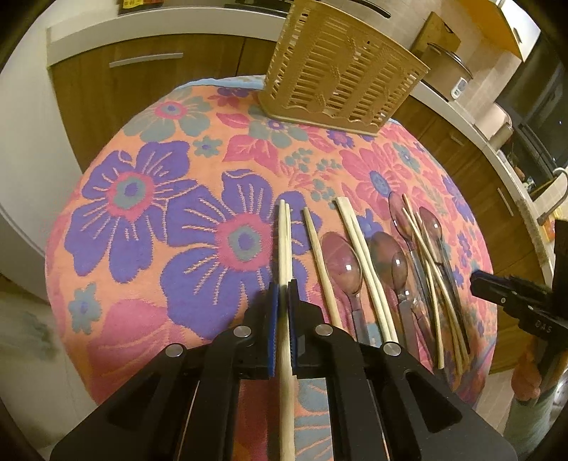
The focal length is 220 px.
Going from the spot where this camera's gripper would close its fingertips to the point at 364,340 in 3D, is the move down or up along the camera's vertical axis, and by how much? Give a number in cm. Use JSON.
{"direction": "down", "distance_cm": 4.0}

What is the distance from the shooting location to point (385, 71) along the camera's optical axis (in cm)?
18.0

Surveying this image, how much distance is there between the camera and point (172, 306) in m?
0.109

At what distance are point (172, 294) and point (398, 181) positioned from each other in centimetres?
27.2

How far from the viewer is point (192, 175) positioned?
15.3 cm

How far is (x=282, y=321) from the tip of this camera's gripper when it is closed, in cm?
1.8

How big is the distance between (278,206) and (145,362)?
14.2 cm

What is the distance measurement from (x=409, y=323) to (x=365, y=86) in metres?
0.252

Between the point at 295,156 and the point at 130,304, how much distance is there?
18.4cm

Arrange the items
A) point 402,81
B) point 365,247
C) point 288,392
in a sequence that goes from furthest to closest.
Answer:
point 402,81 → point 365,247 → point 288,392

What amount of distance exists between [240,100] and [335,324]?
10.04 inches

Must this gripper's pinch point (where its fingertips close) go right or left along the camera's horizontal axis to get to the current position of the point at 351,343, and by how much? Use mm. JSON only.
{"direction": "right", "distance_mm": 25}

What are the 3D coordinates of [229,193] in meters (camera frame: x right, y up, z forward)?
(-0.041, 0.031, 0.156)

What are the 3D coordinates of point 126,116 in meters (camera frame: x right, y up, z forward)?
(-0.327, 0.248, 0.315)

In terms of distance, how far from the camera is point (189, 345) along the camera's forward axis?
10.2 centimetres

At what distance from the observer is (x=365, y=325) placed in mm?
142

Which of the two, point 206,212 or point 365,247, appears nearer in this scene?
point 206,212

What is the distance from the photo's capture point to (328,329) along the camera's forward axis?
0.080m

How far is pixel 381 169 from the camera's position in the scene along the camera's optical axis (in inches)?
9.74

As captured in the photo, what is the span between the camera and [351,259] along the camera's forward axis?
6.49 inches

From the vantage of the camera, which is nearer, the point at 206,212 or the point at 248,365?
the point at 248,365

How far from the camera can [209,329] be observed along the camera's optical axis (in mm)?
110

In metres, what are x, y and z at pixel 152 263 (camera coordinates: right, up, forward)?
(-0.080, -0.017, 0.115)

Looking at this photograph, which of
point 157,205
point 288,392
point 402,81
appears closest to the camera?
point 288,392

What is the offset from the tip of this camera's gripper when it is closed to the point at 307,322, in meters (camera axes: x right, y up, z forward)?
(0.011, -0.003, -0.043)

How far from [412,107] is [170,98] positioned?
23.57 inches

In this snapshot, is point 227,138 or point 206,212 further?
point 227,138
